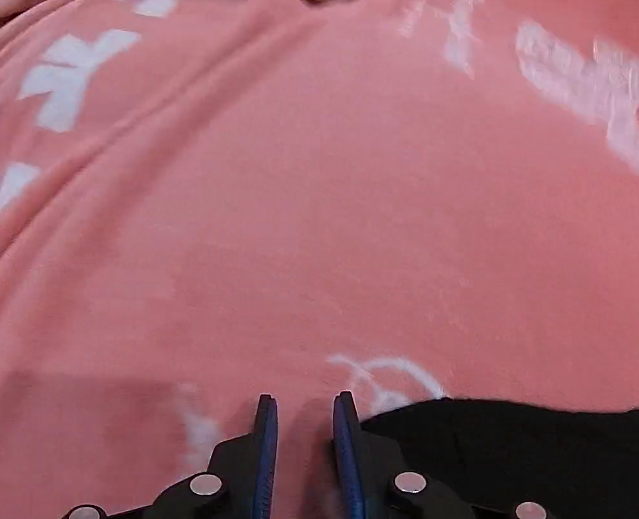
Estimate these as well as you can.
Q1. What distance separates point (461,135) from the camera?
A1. approx. 0.244 meters

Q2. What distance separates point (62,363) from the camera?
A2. approx. 0.128 meters

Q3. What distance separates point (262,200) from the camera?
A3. approx. 0.185 meters

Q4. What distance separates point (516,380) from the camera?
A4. approx. 0.143 meters

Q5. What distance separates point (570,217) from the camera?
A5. approx. 0.217 meters

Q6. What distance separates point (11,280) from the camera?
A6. approx. 0.149 meters

